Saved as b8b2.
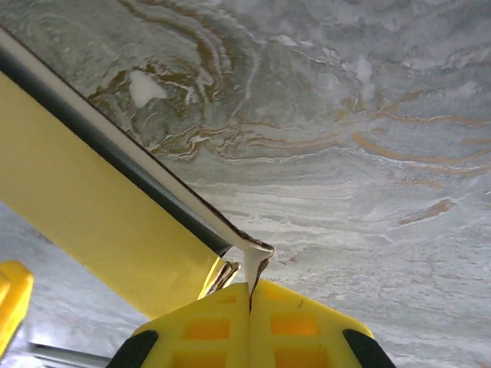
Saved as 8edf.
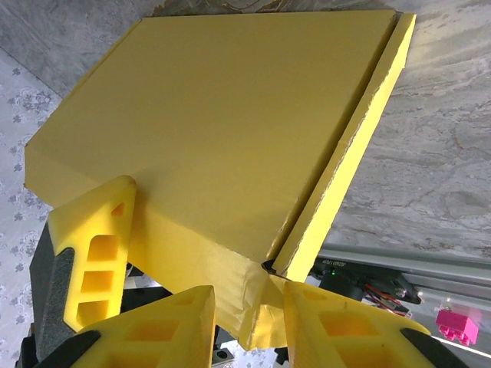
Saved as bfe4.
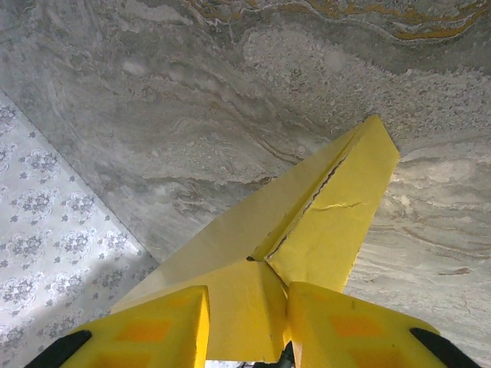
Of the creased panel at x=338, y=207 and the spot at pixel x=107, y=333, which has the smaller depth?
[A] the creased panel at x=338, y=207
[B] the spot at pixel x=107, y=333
B
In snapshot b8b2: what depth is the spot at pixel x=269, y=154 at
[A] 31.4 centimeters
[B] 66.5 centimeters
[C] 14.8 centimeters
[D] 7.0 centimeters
C
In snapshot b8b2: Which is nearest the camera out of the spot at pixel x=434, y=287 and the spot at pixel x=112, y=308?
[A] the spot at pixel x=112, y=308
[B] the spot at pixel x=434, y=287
B
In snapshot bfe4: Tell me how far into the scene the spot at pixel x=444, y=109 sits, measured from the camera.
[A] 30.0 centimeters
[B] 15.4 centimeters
B
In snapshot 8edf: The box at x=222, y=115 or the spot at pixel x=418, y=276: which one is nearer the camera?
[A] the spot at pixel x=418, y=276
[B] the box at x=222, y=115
B
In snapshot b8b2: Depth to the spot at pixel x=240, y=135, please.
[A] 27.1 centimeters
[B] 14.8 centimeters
B
